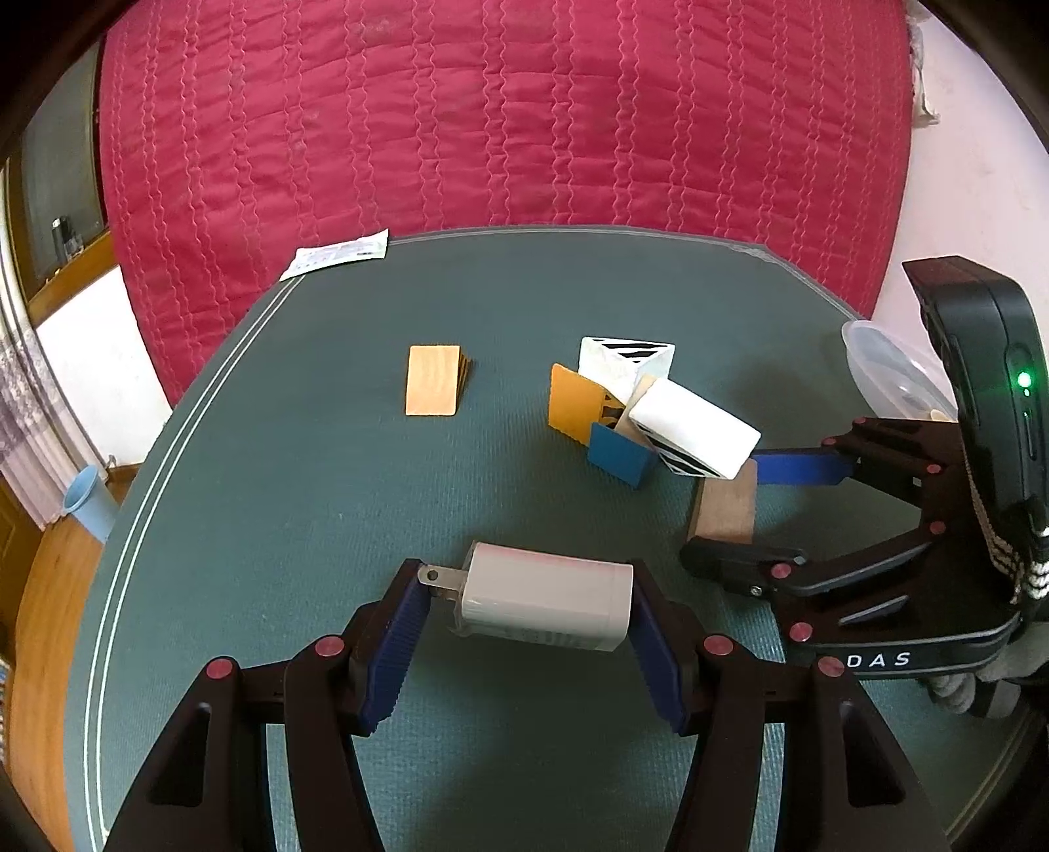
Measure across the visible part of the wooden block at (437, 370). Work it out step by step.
Actual size ≈ 4.1 cm
Endpoints: (437, 345), (437, 415)
Size in pixels = 415 − 345 = 70 px
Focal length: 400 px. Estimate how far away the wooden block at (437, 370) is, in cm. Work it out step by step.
Depth = focal length × actual size / size in pixels = 400 × 4.1 / 70 = 23.4 cm
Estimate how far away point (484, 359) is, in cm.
26.5
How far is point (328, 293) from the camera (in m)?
0.367
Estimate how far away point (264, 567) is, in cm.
15.3
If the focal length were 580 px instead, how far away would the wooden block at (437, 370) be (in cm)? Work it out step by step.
Depth = focal length × actual size / size in pixels = 580 × 4.1 / 70 = 34.0 cm
